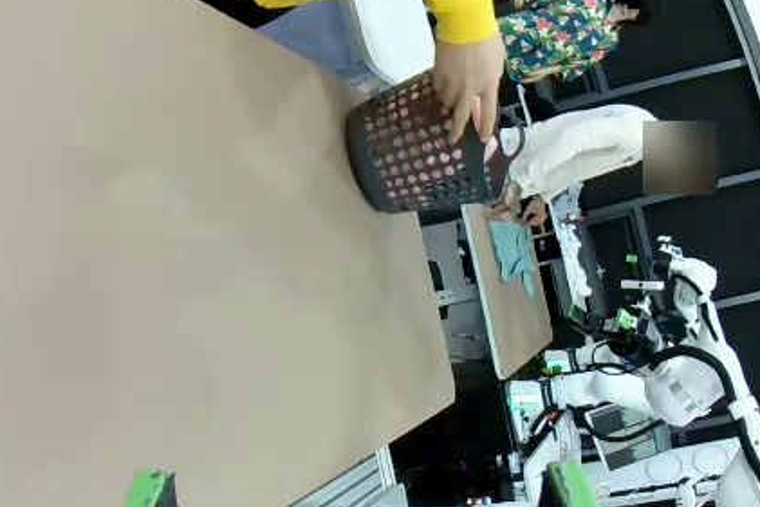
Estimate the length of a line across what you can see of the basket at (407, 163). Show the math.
Physical size ≈ 21.4 cm
Edges: (370, 99), (453, 206)
Size in pixels = √((453 − 370)² + (206 − 99)²) = 135 px
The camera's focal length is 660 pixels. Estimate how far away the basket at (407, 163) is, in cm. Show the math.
Depth = focal length × physical size ÷ size in pixels = 660 × 21.4 ÷ 135 = 104.6 cm
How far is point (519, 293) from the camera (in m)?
2.46
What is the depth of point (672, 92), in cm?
388.0
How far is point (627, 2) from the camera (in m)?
3.42
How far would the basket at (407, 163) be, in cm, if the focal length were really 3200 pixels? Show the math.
Depth = focal length × physical size ÷ size in pixels = 3200 × 21.4 ÷ 135 = 507.3 cm
